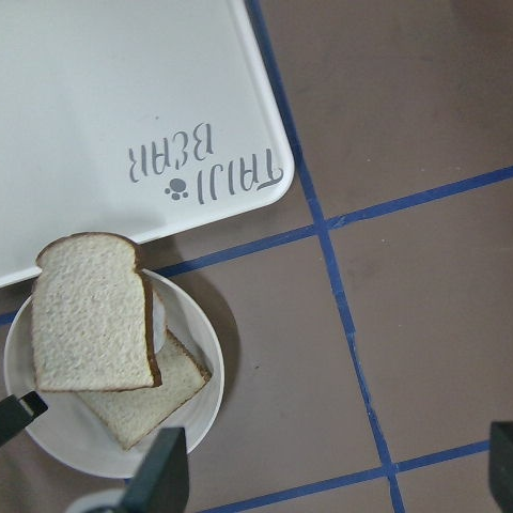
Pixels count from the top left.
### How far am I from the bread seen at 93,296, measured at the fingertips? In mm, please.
316 mm, roughly.

